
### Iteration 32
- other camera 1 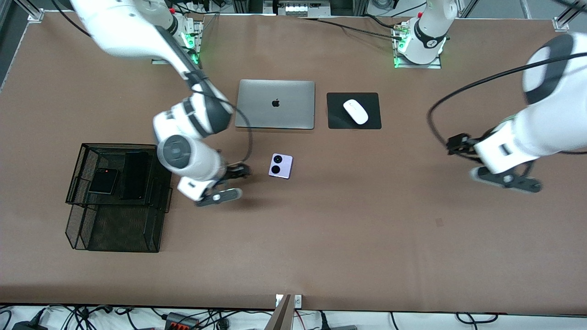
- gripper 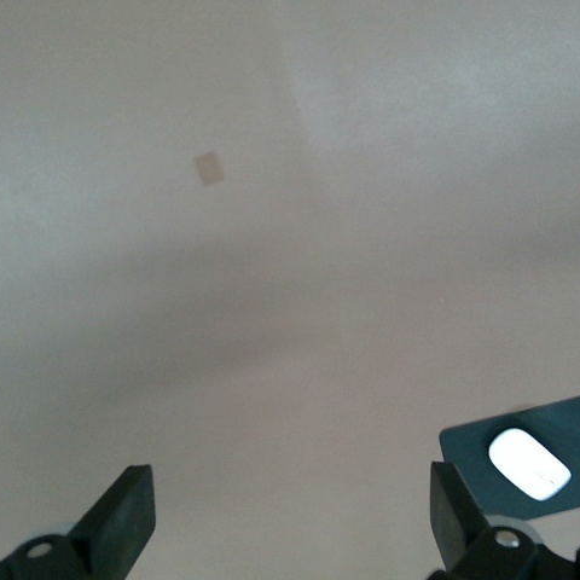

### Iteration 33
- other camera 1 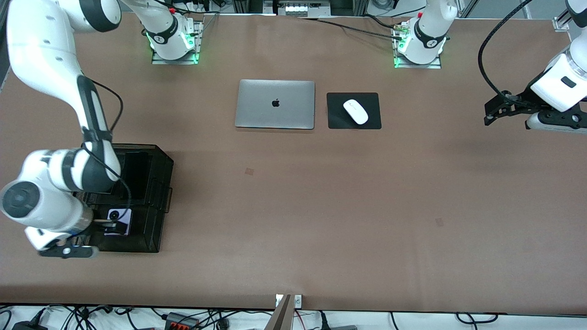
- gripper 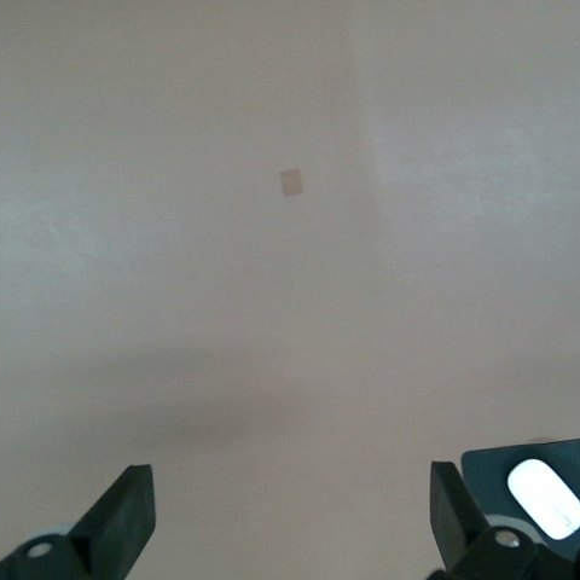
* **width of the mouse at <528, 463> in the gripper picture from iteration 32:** 5.6 centimeters
